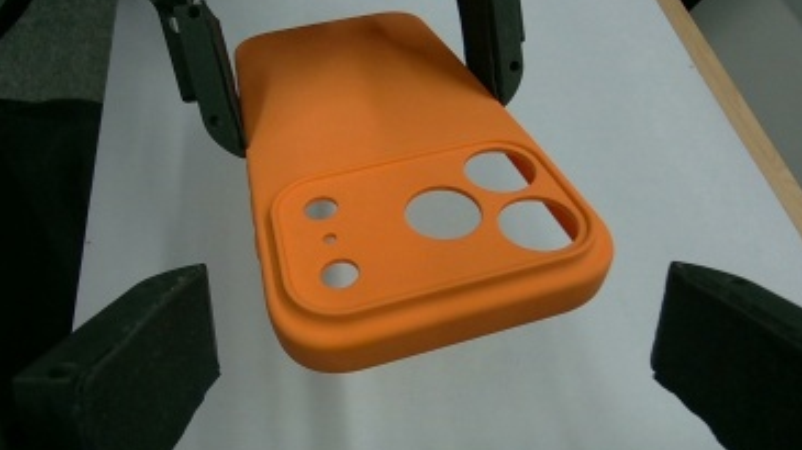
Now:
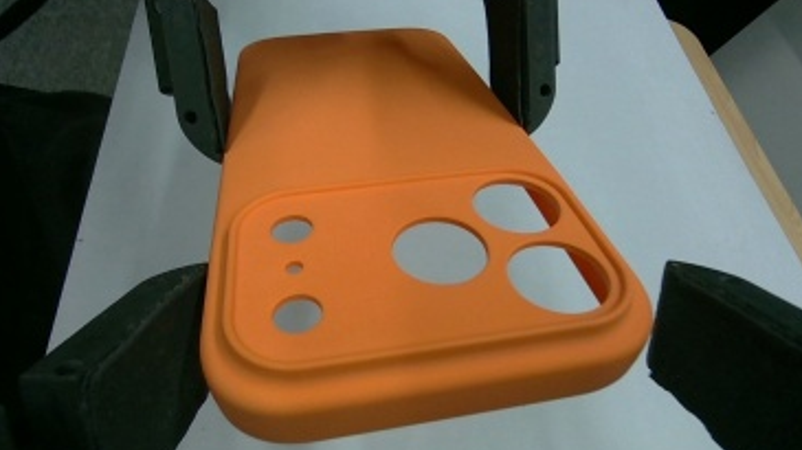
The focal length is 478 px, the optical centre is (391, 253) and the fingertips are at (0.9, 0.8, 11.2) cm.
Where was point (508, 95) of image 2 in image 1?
[483, 72]
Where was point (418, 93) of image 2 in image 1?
[405, 77]
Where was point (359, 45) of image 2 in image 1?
[344, 35]
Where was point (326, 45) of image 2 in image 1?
[314, 37]
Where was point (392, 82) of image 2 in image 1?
[381, 69]
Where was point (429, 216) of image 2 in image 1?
[430, 186]
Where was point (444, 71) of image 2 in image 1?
[425, 53]
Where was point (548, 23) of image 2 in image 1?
[512, 7]
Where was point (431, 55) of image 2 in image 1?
[411, 40]
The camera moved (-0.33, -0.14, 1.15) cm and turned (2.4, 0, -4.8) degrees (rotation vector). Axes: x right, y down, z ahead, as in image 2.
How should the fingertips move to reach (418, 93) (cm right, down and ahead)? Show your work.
Match in image 1: (405, 77)
Lens distortion: small
Without the rotation = (405, 77) rotated by (-2.4, 0, 4.8) degrees = (418, 101)
Disparity in y = 101 - 93 = 8 px, too small to triangulate
Estimated depth ≈ 12.6 cm
Right of the camera = (x - centre x) × depth / focal length = (418 - 391) × 12.6 / 478 = 0.7 cm
Down from the camera = (y - centre y) × depth / focal length = (93 - 253) × 12.6 / 478 = -4.2 cm
From the fingertips = (right, down, depth) - fingertips = (0.7, -4.2, 12.6) - (0.9, 0.8, 11.2) = (-0.2, -5.0, 1.4) cm
Between the fingers? no
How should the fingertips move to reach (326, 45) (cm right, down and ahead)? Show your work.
Match in image 1: (314, 37)
Lens distortion: small
Without the rotation = (314, 37) rotated by (-2.4, 0, 4.8) degrees = (333, 55)
Disparity in y = 55 - 45 = 10 px
Pixels from centre = 55 - 253 = -198 px
Depth = (focal length × move down - pixels from centre × move ahead) / disparity = (478 × (-0.14) - (-198) × 1.15) / 10 = (-66.92 - (-227.7)) / 10 = 160.78 / 10 = 16.1 cm
Right of the camera = (x - centre x) × depth / focal length = (326 - 391) × 16.1 / 478 = -2.2 cm
Down from the camera = (y - centre y) × depth / focal length = (45 - 253) × 16.1 / 478 = -7.0 cm
From the fingertips = (right, down, depth) - fingertips = (-2.2, -7.0, 16.1) - (0.9, 0.8, 11.2) = (-3.1, -7.8, 4.9) cm
Between the fingers? no
